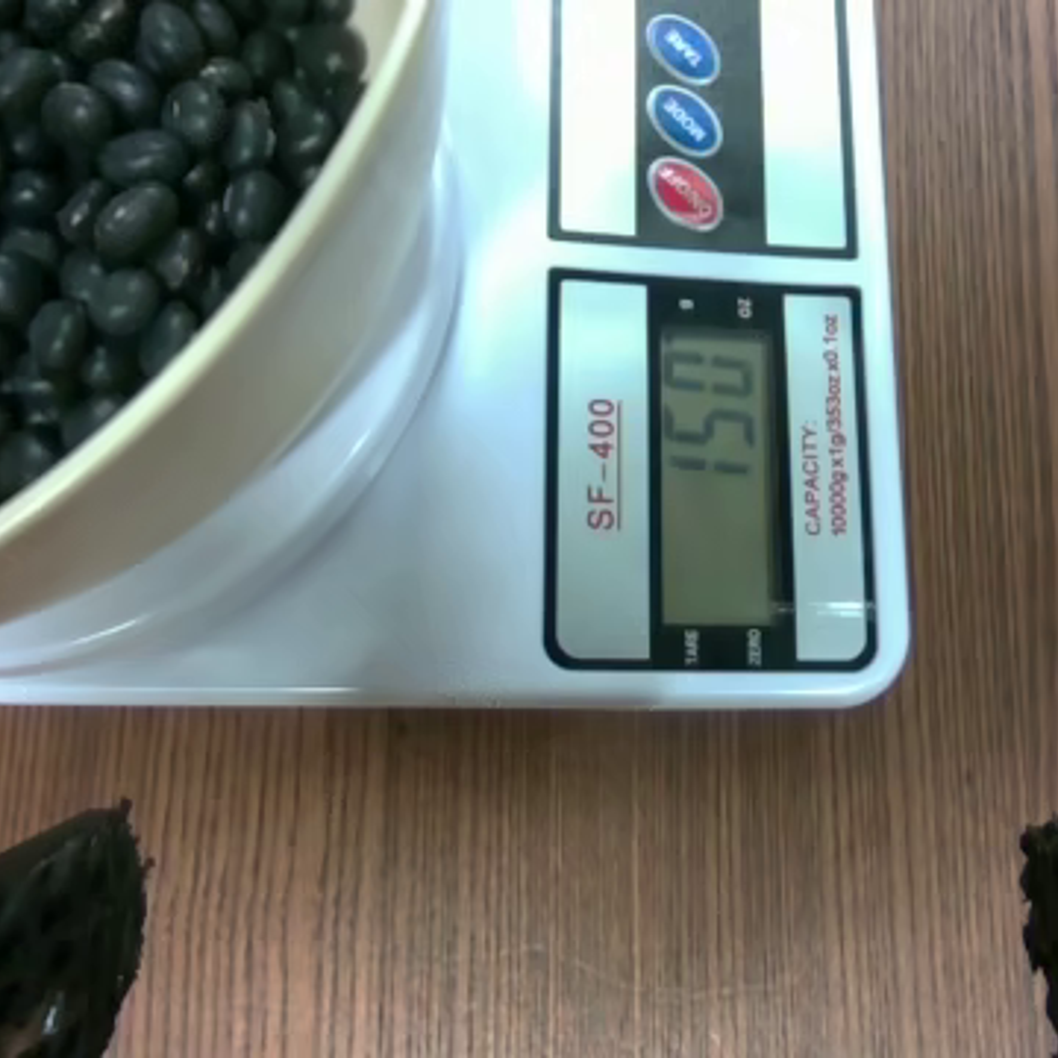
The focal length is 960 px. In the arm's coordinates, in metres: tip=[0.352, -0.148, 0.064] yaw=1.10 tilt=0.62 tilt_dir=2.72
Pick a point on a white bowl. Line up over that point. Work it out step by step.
White bowl: pixel (307, 312)
Going straight down, the gripper lands at: (614, 788)
Offset right in the image ≈ -0.026 m
Offset up in the image ≈ 0.051 m
Image right, in the arm's axes = (cos(yaw), sin(yaw)) = (cos(1.10), sin(1.10)) = (0.454, 0.891)
Image up, in the arm's axes = (-sin(yaw), cos(yaw)) = (-0.891, 0.454)
Move = offset right · image right + offset up · image up = -0.026 · (0.454, 0.891) + 0.051 · (-0.891, 0.454) = (-0.057, 0.000) m
Target = tip + move = (0.352, -0.148) + (-0.057, 0.000) = (0.295, -0.148) m
Length of the move = √((-0.057)² + 0.000²) = 0.057 m
Lined up before moving (within 0.02 m)? 0.057 ≥ 0.02, so no
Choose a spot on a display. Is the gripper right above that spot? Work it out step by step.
Display: pixel (712, 362)
Going straight down, the gripper lands at: (614, 788)
Offset right in the image ≈ 0.016 m
Offset up in the image ≈ 0.073 m
Image right, in the arm's axes = (cos(yaw), sin(yaw)) = (cos(1.10), sin(1.10)) = (0.454, 0.891)
Image up, in the arm's axes = (-sin(yaw), cos(yaw)) = (-0.891, 0.454)
Move = offset right · image right + offset up · image up = 0.016 · (0.454, 0.891) + 0.073 · (-0.891, 0.454) = (-0.058, 0.047) m
Target = tip + move = (0.352, -0.148) + (-0.058, 0.047) = (0.294, -0.101) m
Length of the move = √((-0.058)² + 0.047²) = 0.075 m
Lined up (within 0.02 m)? 0.075 ≥ 0.02, so no
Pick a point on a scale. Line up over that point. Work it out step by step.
Scale: pixel (577, 518)
Going straight down, the gripper lands at: (614, 788)
Offset right in the image ≈ -0.006 m
Offset up in the image ≈ 0.045 m
Image right, in the arm's axes = (cos(yaw), sin(yaw)) = (cos(1.10), sin(1.10)) = (0.454, 0.891)
Image up, in the arm's axes = (-sin(yaw), cos(yaw)) = (-0.891, 0.454)
Move = offset right · image right + offset up · image up = -0.006 · (0.454, 0.891) + 0.045 · (-0.891, 0.454) = (-0.043, 0.015) m
Target = tip + move = (0.352, -0.148) + (-0.043, 0.015) = (0.309, -0.133) m
Length of the move = √((-0.043)² + 0.015²) = 0.046 m
Lined up before moving (within 0.02 m)? 0.046 ≥ 0.02, so no
